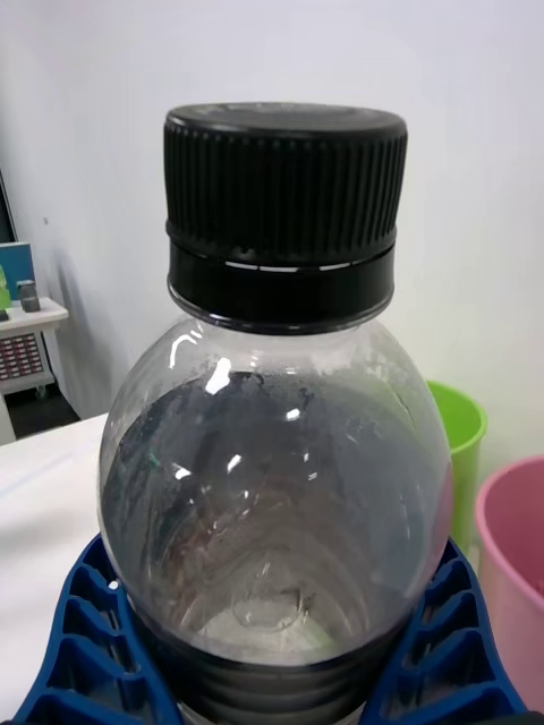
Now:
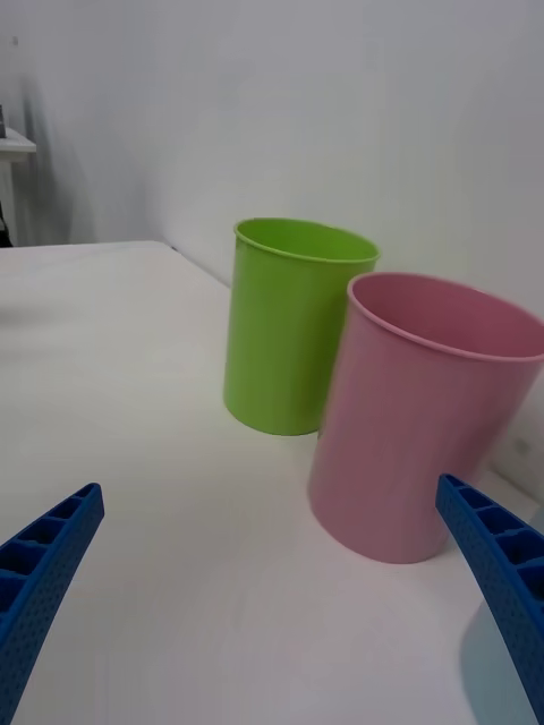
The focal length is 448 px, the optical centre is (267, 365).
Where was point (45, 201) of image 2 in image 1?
[86, 354]
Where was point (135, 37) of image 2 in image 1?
[144, 201]
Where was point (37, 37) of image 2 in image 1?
[64, 217]
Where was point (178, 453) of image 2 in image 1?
out of view
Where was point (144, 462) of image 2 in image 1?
out of view
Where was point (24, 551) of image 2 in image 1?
on the gripper
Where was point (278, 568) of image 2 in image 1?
out of view
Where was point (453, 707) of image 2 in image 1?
out of view
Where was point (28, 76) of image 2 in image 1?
[60, 249]
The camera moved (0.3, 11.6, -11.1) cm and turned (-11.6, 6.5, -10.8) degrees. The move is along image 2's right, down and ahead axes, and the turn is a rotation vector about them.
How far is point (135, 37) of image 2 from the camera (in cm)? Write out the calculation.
Match in image 1: (144, 201)
Lens distortion: too large to triangulate
Estimated depth ≈ 103.5 cm
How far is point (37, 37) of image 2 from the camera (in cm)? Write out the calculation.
Match in image 1: (64, 217)
Lens distortion: too large to triangulate
Estimated depth ≈ 160.8 cm
